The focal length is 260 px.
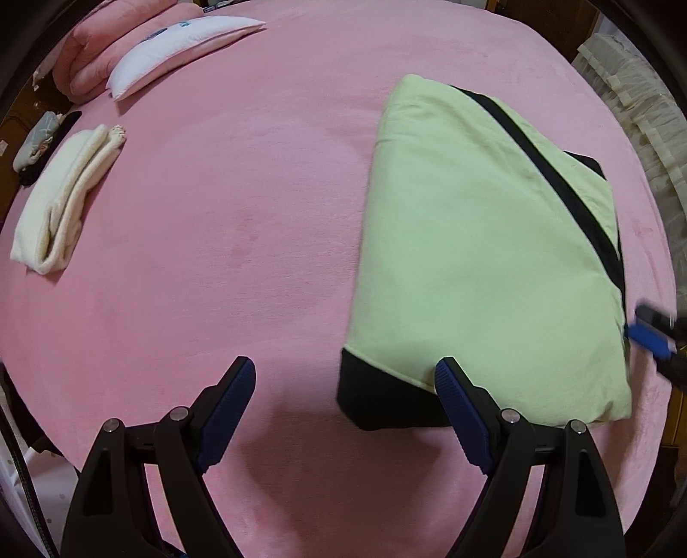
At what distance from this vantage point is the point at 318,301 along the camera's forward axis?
205 mm

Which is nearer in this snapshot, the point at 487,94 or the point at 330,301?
the point at 330,301

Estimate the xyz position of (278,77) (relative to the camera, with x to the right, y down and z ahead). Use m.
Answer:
(-0.096, -0.327, 0.298)

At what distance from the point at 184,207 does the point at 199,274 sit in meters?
0.086

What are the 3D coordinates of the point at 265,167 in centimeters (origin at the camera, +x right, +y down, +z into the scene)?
(-7.8, -12.8, 24.5)

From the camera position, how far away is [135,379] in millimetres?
197

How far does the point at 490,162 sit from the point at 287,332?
25.4cm

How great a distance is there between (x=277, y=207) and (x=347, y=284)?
0.100m

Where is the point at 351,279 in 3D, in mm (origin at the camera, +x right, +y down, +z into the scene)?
(8, -10, 208)

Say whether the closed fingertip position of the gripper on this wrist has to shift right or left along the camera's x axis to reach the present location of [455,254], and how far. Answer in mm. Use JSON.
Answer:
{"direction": "right", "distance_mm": 91}

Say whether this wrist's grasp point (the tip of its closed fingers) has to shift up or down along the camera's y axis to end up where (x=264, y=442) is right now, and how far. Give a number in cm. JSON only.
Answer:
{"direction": "down", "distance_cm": 8.5}

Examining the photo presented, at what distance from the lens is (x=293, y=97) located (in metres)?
0.275

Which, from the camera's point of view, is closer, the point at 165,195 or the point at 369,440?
the point at 369,440

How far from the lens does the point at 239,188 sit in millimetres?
240

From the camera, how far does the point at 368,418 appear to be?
178mm

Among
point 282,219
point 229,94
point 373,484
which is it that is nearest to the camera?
point 373,484

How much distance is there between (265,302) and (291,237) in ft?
0.197

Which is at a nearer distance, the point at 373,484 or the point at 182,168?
the point at 373,484

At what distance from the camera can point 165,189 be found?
9.87 inches

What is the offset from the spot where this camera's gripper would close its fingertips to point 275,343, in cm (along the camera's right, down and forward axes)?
(-5.0, 0.5, 6.8)

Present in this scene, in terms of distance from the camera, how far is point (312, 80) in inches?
11.24

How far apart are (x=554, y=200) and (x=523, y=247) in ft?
0.277

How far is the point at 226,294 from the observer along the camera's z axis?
213mm

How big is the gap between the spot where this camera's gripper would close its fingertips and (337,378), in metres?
0.065

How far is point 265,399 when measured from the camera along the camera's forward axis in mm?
188

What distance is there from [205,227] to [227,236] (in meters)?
0.030

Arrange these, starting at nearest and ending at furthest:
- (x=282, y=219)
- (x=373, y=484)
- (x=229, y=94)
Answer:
1. (x=373, y=484)
2. (x=282, y=219)
3. (x=229, y=94)
